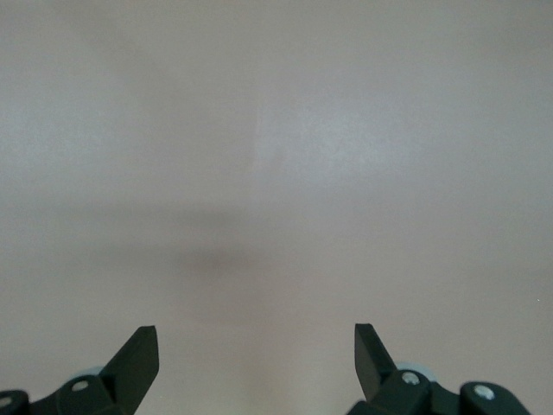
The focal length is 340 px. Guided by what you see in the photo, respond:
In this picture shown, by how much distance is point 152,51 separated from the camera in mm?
585

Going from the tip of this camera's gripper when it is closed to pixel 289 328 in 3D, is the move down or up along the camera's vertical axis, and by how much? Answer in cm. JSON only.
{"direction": "down", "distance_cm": 17.4}

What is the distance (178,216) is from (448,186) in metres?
0.50

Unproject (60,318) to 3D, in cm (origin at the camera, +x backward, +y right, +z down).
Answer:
(-65.1, -43.0, 21.6)

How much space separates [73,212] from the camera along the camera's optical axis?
0.62 metres

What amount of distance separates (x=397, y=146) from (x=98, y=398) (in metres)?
0.60

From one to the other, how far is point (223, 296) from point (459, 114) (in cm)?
55.1

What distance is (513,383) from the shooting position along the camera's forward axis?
0.67m

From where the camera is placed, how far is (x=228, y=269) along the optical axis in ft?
2.09

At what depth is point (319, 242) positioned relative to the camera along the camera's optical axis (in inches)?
24.81

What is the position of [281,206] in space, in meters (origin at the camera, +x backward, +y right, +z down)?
(-0.621, 0.005, -0.005)

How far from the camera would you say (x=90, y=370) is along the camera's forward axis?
64.8cm

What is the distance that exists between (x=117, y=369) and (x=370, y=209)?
21.95 inches

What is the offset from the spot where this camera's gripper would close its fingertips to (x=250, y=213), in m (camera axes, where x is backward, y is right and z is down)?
(-0.459, -0.042, -0.050)

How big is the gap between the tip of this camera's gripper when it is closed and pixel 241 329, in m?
0.53

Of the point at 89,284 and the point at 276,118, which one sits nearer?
the point at 276,118

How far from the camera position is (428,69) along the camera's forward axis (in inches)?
23.13

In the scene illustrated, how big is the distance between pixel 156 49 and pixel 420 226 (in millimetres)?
576

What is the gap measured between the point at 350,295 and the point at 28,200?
0.64m

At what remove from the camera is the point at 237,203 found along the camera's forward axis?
0.62m

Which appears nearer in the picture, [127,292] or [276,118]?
[276,118]

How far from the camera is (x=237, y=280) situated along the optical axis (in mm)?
640

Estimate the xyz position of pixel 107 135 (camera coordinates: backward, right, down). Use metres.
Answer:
(-0.604, -0.311, -0.134)

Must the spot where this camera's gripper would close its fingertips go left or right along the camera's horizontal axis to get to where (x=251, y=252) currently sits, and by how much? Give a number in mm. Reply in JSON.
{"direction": "left", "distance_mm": 42}
